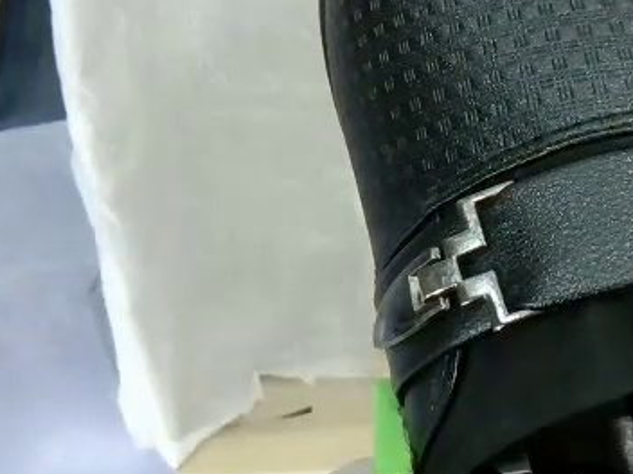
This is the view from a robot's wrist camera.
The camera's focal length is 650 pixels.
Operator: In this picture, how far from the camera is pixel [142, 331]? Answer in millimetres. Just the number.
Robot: 238
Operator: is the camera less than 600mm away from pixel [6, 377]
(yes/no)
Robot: No.
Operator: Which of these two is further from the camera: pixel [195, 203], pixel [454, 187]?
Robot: pixel [195, 203]
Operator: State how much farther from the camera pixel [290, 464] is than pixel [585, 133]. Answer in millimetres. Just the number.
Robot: 169
